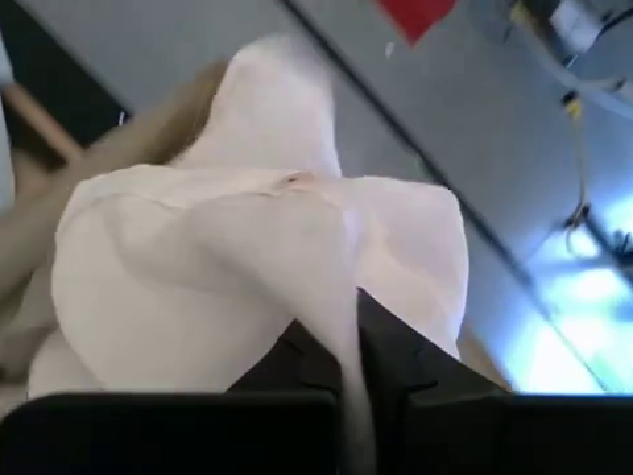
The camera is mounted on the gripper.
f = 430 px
(1) Is pixel column 309, row 375 nearer the camera than the white garment near column 332, row 297, or is it the reverse?
Solution: pixel column 309, row 375
(2) whats closer to the camera pixel column 89, row 137 or pixel column 112, row 399
Solution: pixel column 112, row 399
(3) Is pixel column 36, row 170 more in the foreground than pixel column 140, row 127?
Solution: No
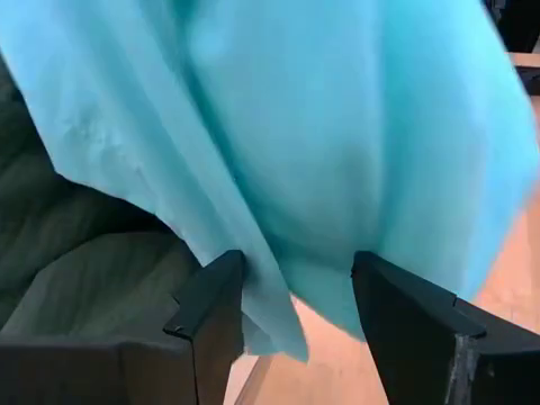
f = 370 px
(4) Is pixel column 444, row 293 nearer the camera than the turquoise cloth near column 320, row 146, or is it the reverse?
Solution: pixel column 444, row 293
